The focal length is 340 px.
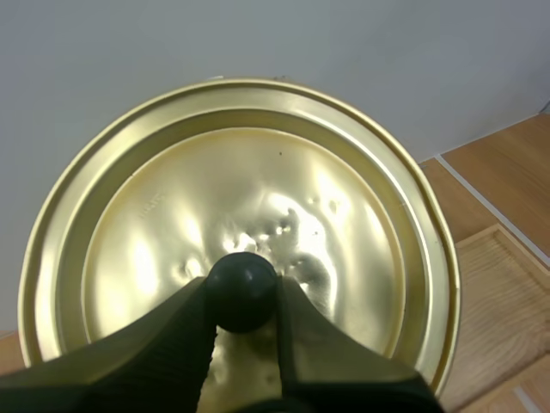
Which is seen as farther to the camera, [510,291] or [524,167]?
[524,167]

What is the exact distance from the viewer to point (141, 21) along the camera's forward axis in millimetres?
206

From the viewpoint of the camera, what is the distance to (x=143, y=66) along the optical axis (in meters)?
0.23

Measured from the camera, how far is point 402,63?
34.6cm

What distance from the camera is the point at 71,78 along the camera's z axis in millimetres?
215

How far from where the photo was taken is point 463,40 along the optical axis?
0.36 metres

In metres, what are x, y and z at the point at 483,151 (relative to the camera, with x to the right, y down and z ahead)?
(0.354, -0.096, 0.581)

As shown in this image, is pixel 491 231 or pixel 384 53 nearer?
pixel 384 53

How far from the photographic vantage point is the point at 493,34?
1.242ft

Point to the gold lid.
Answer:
(344, 216)

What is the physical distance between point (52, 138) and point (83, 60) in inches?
2.62

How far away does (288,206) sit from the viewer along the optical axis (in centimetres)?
14.9

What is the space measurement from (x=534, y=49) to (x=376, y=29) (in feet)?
0.98

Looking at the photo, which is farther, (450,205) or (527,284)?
(450,205)

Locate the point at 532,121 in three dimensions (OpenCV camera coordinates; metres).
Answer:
(0.474, -0.158, 0.623)

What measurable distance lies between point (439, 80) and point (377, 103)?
0.09 m

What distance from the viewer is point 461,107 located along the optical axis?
0.48m

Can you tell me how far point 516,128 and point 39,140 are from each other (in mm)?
723
